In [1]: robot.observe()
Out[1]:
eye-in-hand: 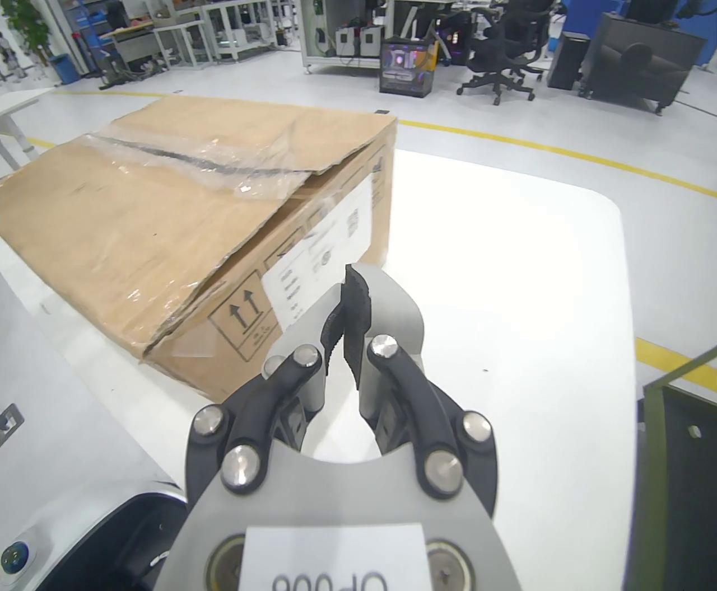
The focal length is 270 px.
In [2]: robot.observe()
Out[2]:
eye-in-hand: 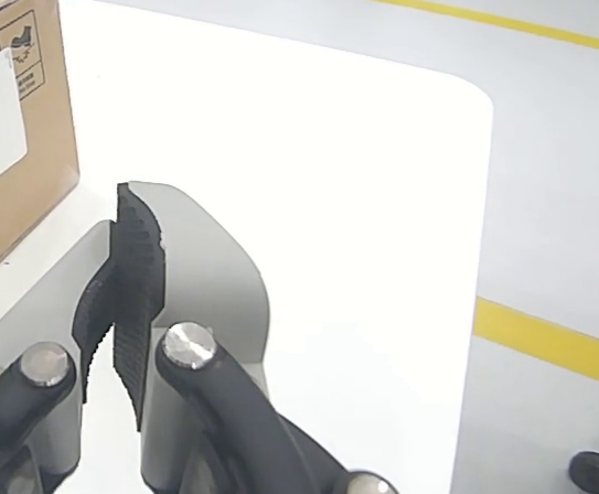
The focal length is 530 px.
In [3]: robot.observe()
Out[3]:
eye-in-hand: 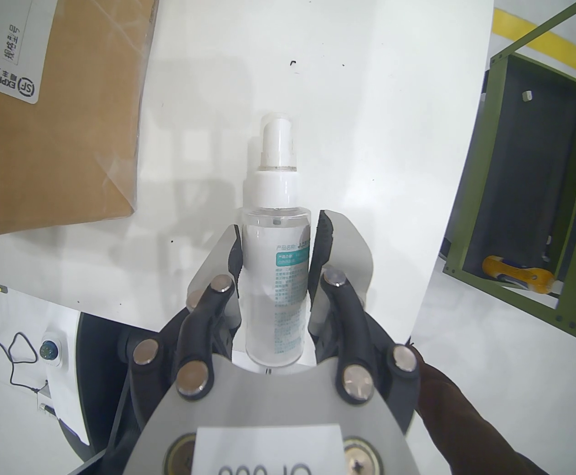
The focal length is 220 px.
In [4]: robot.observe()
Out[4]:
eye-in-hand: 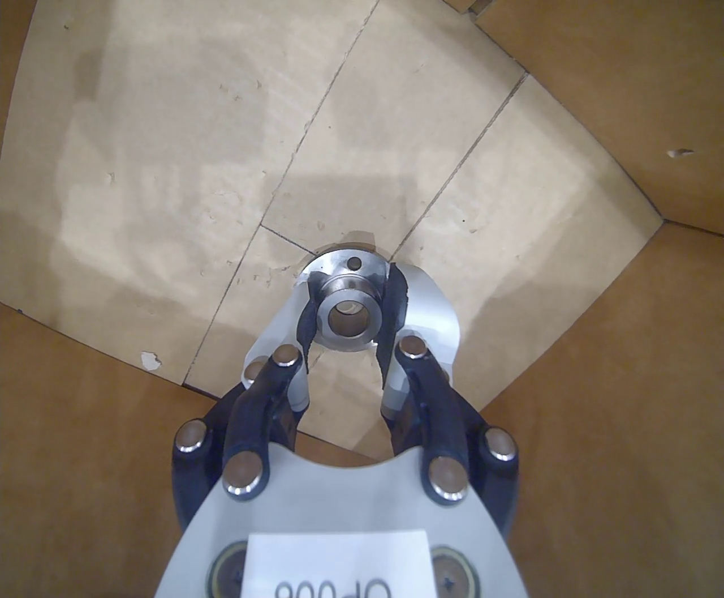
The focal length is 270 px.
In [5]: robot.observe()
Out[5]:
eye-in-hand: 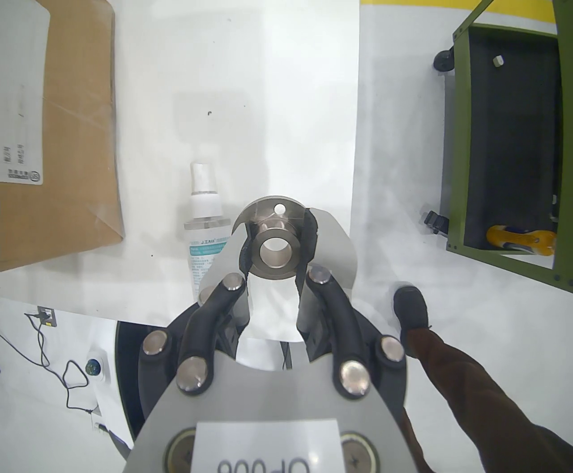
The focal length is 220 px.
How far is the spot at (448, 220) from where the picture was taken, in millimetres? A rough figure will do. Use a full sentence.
Along the camera's viewing axis, the spot at (448, 220) is 682 mm out.
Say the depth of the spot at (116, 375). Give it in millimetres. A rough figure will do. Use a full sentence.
Looking through the camera, the spot at (116, 375) is about 582 mm away.
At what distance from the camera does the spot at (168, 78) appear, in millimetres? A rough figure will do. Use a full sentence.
The camera is separated from the spot at (168, 78) by 196 mm.
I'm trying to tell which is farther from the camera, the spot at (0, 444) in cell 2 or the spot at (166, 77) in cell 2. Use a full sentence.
When the spot at (0, 444) in cell 2 and the spot at (166, 77) in cell 2 are compared by camera distance, the farther is the spot at (166, 77) in cell 2.
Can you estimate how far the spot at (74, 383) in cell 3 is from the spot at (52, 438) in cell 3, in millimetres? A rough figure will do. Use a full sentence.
The straight-line distance between the spot at (52, 438) in cell 3 and the spot at (74, 383) in cell 3 is 1064 mm.
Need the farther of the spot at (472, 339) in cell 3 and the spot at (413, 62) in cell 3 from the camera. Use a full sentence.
Comparing the spot at (472, 339) in cell 3 with the spot at (413, 62) in cell 3, the object at greater depth is the spot at (472, 339) in cell 3.
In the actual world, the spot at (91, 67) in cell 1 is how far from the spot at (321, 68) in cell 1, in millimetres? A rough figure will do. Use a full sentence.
The 3D distance between the spot at (91, 67) in cell 1 and the spot at (321, 68) in cell 1 comes to 3802 mm.
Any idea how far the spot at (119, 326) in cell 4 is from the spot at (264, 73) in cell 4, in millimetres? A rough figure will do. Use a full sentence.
In the real scene, the spot at (119, 326) in cell 4 and the spot at (264, 73) in cell 4 are separated by 140 mm, point to point.
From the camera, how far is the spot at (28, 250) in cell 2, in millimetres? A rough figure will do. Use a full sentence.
The z-distance from the camera to the spot at (28, 250) in cell 2 is 335 mm.
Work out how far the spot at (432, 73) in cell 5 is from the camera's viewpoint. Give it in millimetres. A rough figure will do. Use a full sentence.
From the lens, the spot at (432, 73) in cell 5 is about 702 mm away.
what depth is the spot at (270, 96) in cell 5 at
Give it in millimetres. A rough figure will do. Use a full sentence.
Looking through the camera, the spot at (270, 96) in cell 5 is about 185 mm away.
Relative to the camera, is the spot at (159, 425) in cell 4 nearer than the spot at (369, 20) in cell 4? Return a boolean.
False
